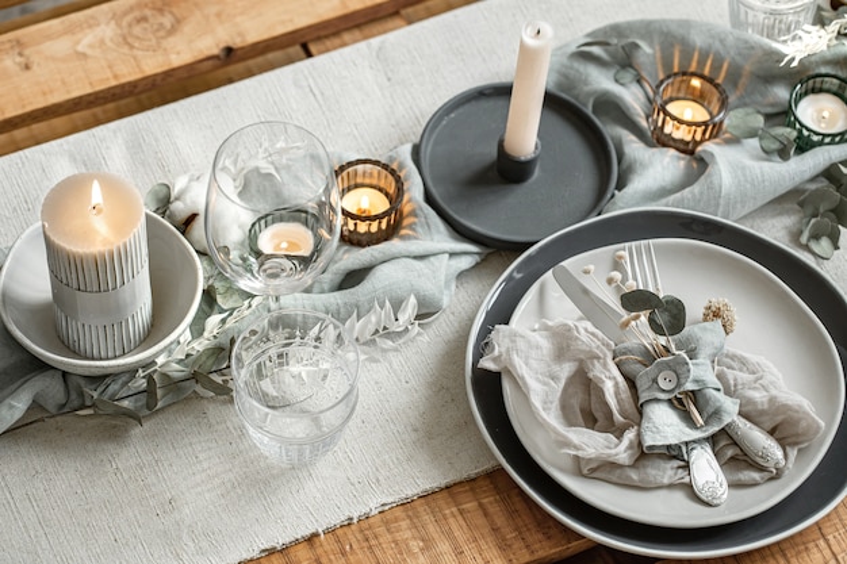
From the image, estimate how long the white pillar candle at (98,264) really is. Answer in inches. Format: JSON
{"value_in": 5.0}

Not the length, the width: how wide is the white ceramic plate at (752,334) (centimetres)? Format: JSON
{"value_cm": 23.6}

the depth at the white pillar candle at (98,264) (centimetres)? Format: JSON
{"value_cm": 124.6}

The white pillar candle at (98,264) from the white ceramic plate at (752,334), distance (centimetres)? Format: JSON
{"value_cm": 49.2}

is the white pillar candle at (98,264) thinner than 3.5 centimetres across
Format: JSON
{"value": false}

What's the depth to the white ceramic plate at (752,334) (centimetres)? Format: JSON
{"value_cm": 138.2}

